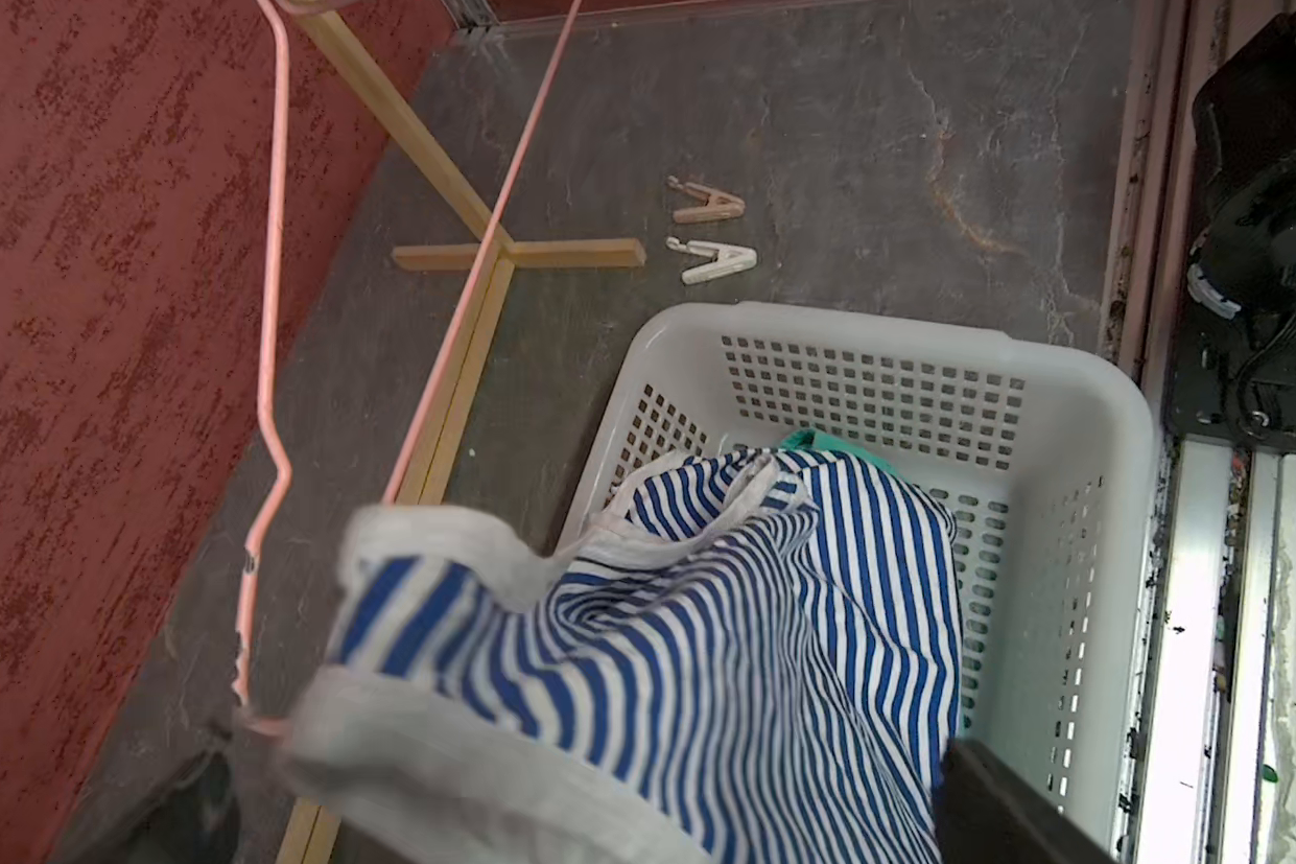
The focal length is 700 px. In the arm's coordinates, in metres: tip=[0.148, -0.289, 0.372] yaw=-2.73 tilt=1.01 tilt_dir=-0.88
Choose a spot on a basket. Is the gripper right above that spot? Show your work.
Basket: pixel (1008, 424)
Where the gripper would land: (858, 776)
Offset right in the picture ≈ 0.110 m
Offset up in the picture ≈ 0.156 m
Picture right, in the arm's axes = (cos(yaw), sin(yaw)) = (cos(-2.73), sin(-2.73)) = (-0.916, -0.400)
Picture up, in the arm's axes = (-sin(yaw), cos(yaw)) = (0.400, -0.916)
Move = offset right × picture right + offset up × picture up = 0.110 × (-0.916, -0.400) + 0.156 × (0.400, -0.916) = (-0.038, -0.187) m
Target = tip + move = (0.148, -0.289) + (-0.038, -0.187) = (0.110, -0.476) m
Length of the move = √((-0.038)² + (-0.187)²) = 0.191 m
Lined up (within 0.02 m)? 0.191 ≥ 0.02, so no
